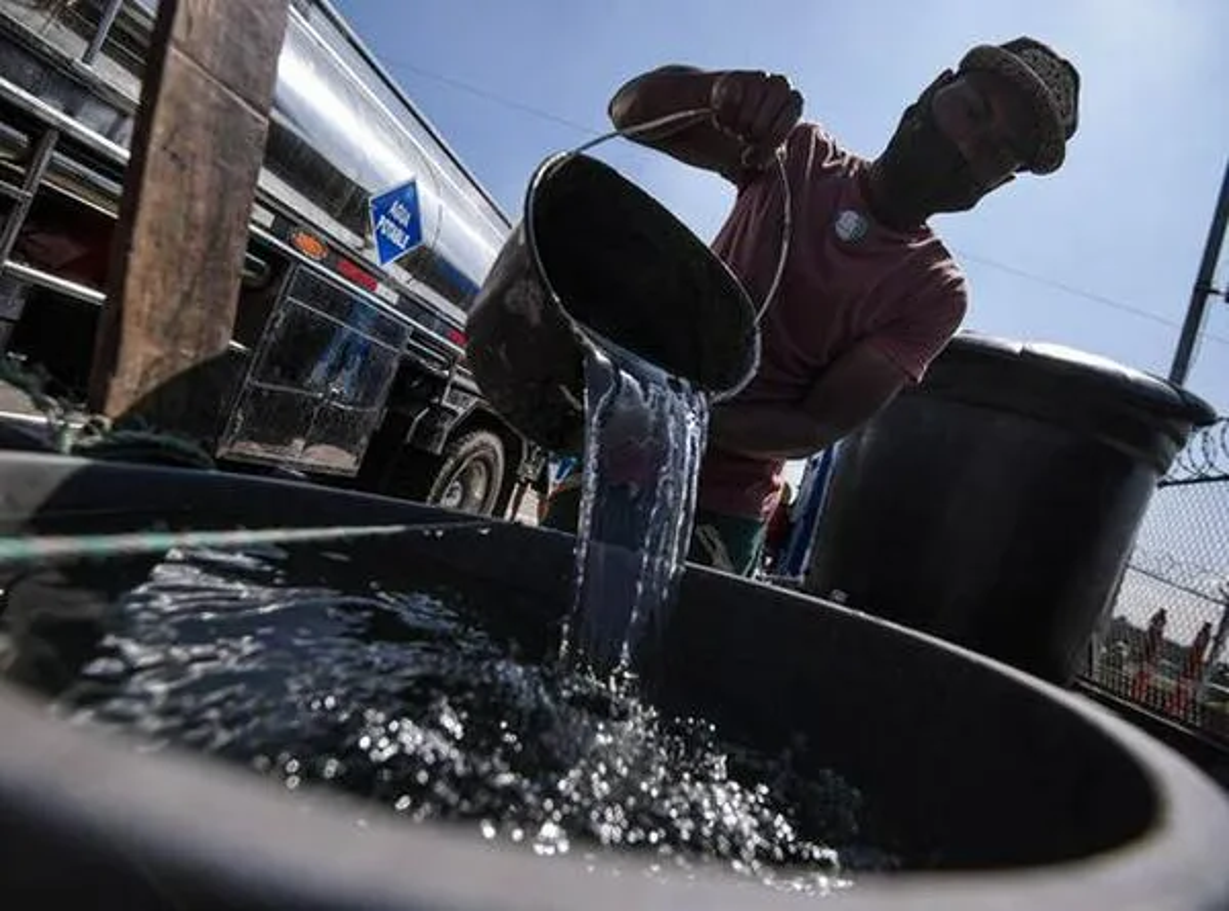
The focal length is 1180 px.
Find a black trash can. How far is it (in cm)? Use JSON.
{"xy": [1002, 498], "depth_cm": 219.4}
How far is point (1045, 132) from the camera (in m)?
1.62
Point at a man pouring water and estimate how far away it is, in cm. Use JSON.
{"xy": [836, 252], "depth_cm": 172.5}
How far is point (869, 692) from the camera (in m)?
1.05
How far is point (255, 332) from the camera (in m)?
2.56
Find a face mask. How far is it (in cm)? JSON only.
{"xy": [924, 166], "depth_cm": 168.4}
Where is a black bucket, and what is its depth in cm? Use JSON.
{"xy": [601, 299], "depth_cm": 145.8}
